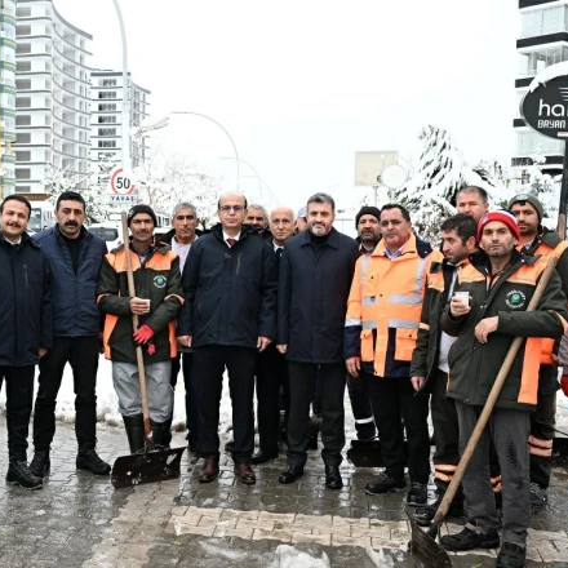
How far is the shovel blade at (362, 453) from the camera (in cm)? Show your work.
Edge pixels: (346, 453), (381, 453)
Physical size ≈ 29.7 cm
Apparent size = 381 − 346 = 35 px
Focal length ≈ 820 px
Depth = focal length × physical size ÷ apparent size = 820 × 29.7 ÷ 35 = 695.8 cm
